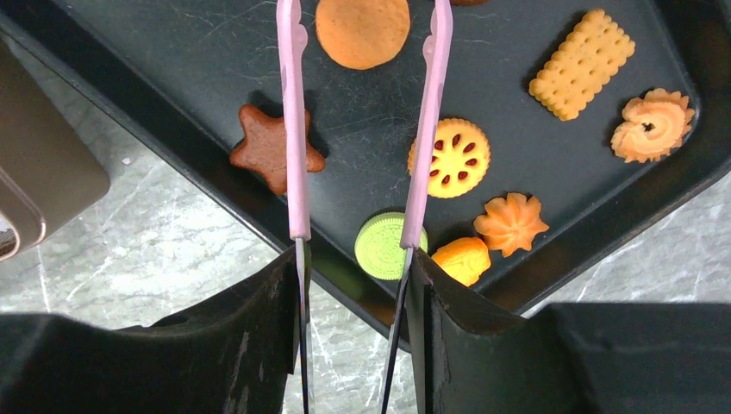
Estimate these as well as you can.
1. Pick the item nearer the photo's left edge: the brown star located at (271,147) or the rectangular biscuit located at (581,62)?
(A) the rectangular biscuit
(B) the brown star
B
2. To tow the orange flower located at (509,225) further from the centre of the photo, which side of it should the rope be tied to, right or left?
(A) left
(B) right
B
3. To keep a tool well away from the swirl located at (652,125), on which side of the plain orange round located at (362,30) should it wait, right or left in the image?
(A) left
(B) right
A
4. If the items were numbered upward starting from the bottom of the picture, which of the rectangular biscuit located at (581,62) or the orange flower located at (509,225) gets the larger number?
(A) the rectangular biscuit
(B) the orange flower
A
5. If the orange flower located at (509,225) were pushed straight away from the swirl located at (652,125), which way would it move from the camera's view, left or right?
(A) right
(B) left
B
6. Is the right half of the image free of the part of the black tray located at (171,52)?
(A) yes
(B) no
A
